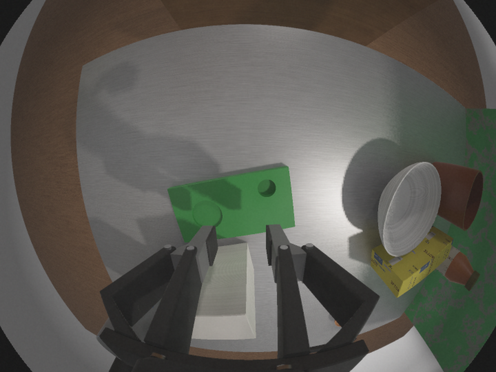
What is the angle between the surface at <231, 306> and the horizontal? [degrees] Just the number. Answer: 90
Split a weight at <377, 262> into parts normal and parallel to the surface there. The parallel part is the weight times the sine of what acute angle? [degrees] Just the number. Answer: 90
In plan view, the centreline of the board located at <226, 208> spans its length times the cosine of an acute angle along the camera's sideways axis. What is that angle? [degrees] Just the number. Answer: 10
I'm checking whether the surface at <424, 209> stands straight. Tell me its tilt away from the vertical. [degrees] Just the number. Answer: 31
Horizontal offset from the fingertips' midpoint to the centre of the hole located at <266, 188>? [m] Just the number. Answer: 0.037
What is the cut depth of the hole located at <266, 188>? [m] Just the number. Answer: 0.007
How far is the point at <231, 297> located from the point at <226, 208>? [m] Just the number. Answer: 0.087
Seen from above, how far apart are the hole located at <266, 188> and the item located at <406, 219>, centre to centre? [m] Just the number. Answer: 0.178
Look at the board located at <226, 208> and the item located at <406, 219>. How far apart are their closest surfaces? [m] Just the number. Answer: 0.095
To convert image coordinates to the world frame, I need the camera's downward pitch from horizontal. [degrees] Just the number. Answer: 75
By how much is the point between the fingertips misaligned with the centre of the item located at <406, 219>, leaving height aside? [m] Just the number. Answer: 0.200
